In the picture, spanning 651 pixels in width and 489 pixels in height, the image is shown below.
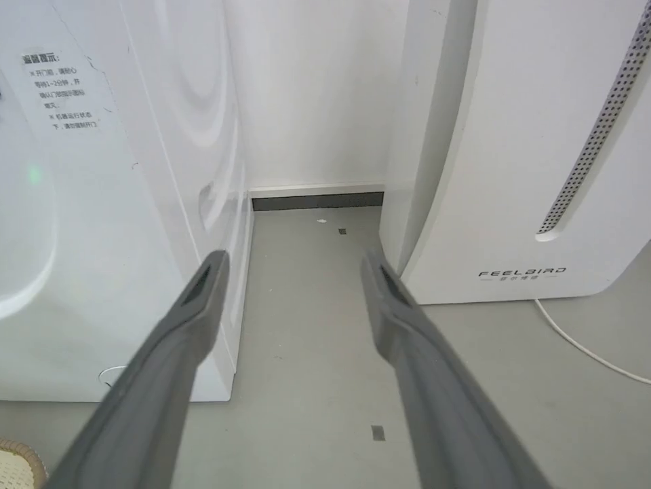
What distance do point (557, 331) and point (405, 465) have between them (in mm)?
361

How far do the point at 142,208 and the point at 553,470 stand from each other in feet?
1.93

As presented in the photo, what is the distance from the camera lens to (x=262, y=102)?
27.86 inches

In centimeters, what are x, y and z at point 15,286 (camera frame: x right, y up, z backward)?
(-32.8, -4.5, -31.5)

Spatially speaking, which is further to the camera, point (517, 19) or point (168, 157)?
point (517, 19)

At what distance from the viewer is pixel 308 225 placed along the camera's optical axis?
0.84 meters

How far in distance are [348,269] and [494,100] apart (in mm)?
433

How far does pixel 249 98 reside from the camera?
70.0 centimetres

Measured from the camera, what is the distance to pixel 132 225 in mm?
256

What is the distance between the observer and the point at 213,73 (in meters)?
0.48

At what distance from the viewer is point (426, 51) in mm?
423

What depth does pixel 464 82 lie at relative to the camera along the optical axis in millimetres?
398

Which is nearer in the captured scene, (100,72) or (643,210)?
(100,72)

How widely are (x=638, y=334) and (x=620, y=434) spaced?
20.2cm

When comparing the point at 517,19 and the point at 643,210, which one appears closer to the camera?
the point at 517,19

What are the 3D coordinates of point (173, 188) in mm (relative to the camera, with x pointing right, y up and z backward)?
(-137, 51, -289)

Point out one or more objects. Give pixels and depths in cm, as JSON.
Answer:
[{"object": "FEELBIRD appliance", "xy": [500, 169], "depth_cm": 43.0}]

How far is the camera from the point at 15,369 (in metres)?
0.39
